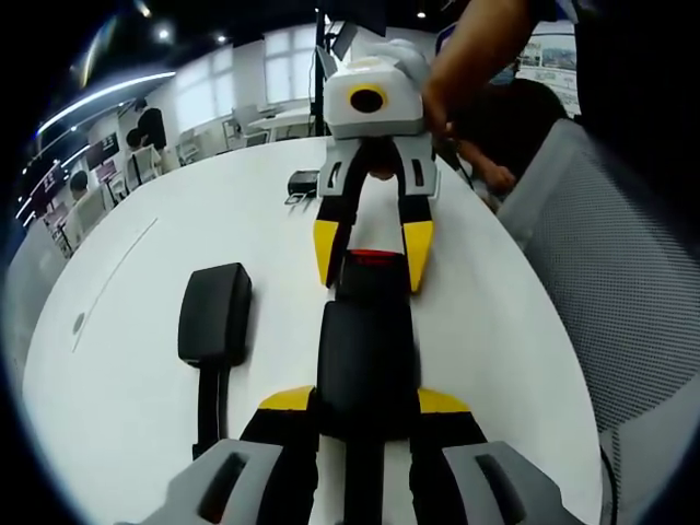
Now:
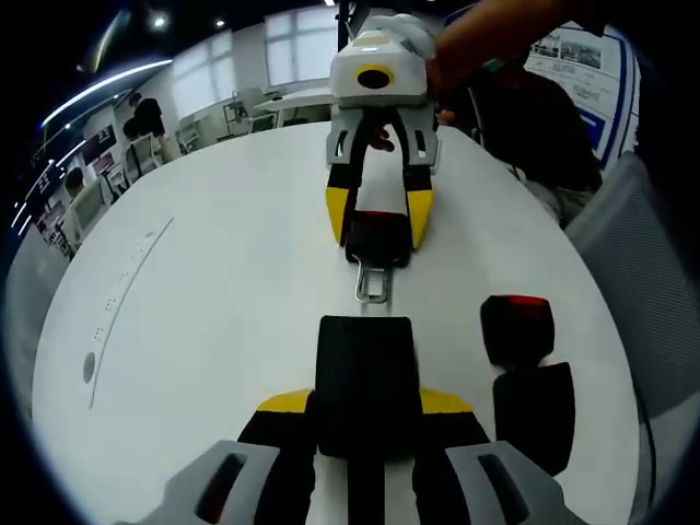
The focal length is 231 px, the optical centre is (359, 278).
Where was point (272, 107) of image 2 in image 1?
[266, 125]
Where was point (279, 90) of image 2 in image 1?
[275, 108]
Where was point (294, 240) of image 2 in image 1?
[236, 223]
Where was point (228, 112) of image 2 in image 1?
[227, 128]
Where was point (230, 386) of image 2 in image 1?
[168, 311]
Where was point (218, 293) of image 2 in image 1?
[178, 258]
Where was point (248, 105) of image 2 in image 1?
[243, 122]
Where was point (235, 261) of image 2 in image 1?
[195, 239]
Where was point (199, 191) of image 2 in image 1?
[184, 195]
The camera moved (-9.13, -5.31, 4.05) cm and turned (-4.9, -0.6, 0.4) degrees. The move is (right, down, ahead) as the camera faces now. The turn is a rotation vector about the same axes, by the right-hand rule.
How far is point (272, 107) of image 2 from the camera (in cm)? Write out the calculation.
Match in image 1: (266, 125)
Lens distortion: too large to triangulate
Depth by eye ~ 126.8 cm
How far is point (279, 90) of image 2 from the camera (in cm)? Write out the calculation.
Match in image 1: (275, 108)
Lens distortion: too large to triangulate
Depth by eye ~ 236.2 cm
